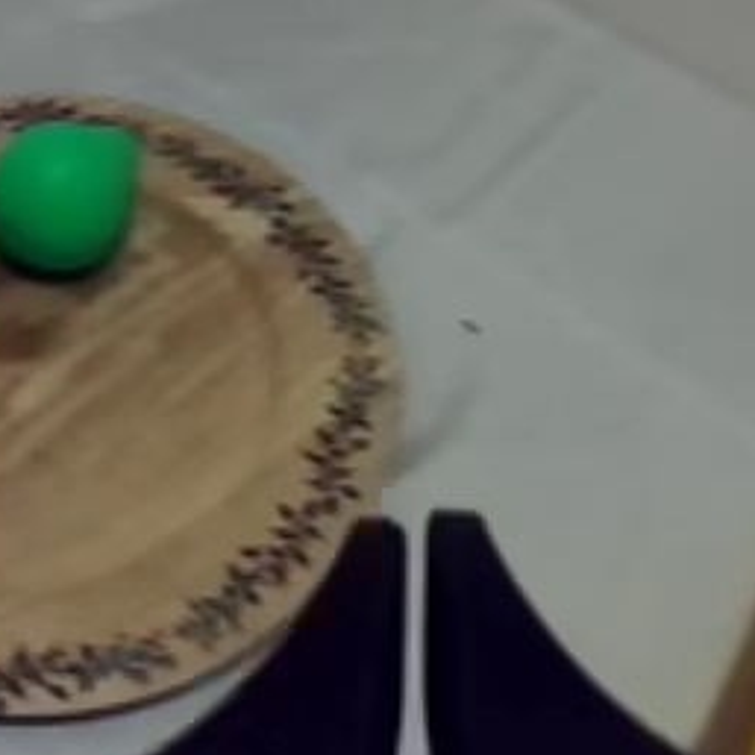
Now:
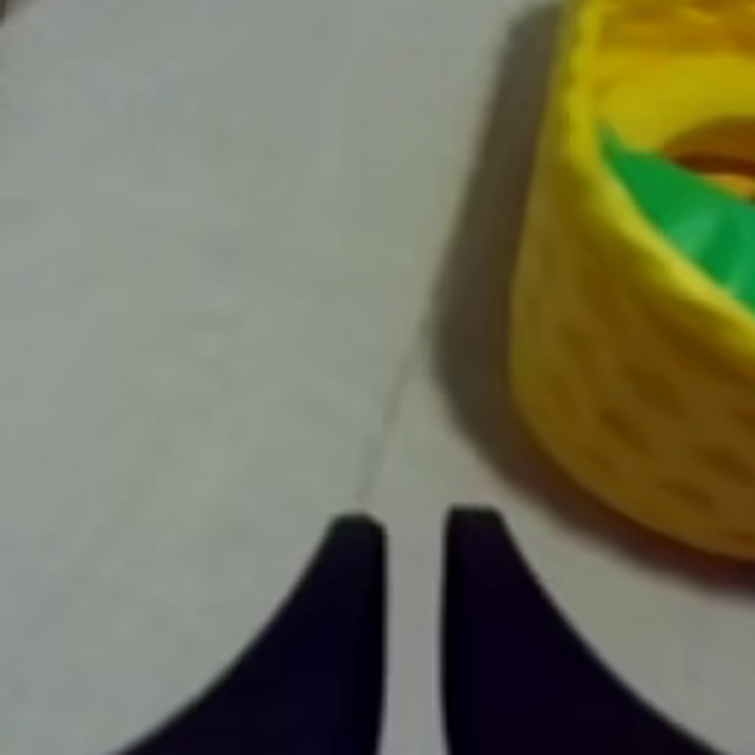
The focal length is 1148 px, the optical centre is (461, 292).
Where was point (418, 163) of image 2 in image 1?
[691, 662]
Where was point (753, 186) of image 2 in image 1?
out of view
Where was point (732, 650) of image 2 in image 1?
out of view
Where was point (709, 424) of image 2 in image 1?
out of view
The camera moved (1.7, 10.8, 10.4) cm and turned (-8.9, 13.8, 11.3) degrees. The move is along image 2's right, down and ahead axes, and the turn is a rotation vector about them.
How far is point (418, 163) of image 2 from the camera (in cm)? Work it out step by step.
Same point in image 1: (691, 662)
Lens distortion: too large to triangulate
Estimated depth: about 35.6 cm
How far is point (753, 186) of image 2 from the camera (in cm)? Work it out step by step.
Same point in image 1: out of view, so can't triangulate
Estimated depth: about 39.6 cm
